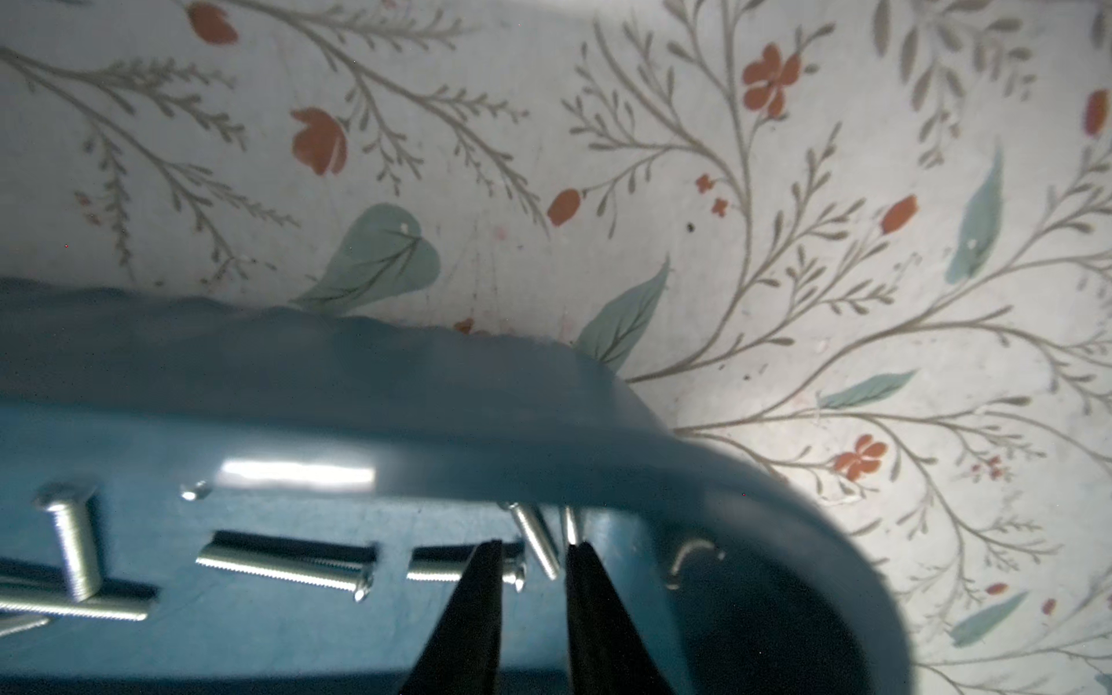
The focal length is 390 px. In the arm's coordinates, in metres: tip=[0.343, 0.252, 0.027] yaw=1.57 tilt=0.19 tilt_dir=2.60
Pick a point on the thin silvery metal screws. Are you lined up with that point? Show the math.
Thin silvery metal screws: pixel (290, 569)
Where the gripper would land: (536, 512)
Offset right in the image ≈ -0.068 m
Offset up in the image ≈ -0.013 m
Image right, in the arm's axes = (cos(yaw), sin(yaw)) = (cos(1.57), sin(1.57)) = (0.001, 1.000)
Image up, in the arm's axes = (-sin(yaw), cos(yaw)) = (-1.000, 0.001)
Move = offset right × image right + offset up × image up = -0.068 × (0.001, 1.000) + (-0.013) × (-1.000, 0.001) = (0.013, -0.068) m
New position = tip + move = (0.343, 0.252) + (0.013, -0.068) = (0.356, 0.184) m
Distance to move = √(0.013² + (-0.068)²) = 0.069 m
Lined up (within 0.02 m)? 0.069 ≥ 0.02, so no
